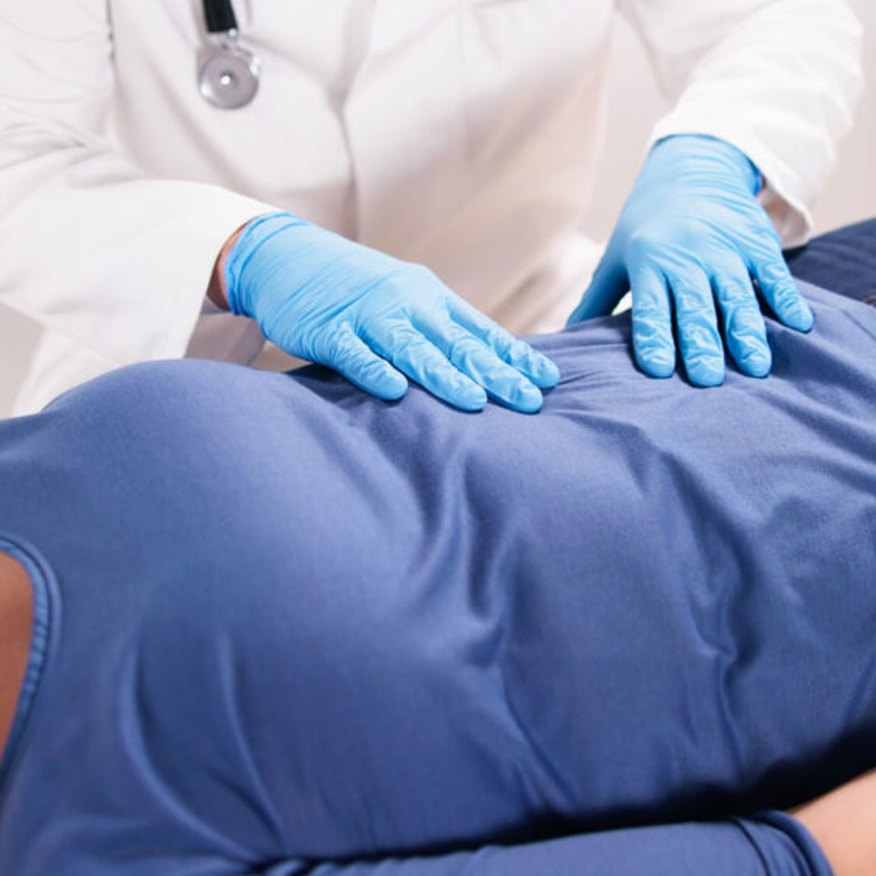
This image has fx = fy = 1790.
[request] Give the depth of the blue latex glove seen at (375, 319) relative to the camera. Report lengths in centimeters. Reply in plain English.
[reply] Somewhere near 104.9 centimeters.
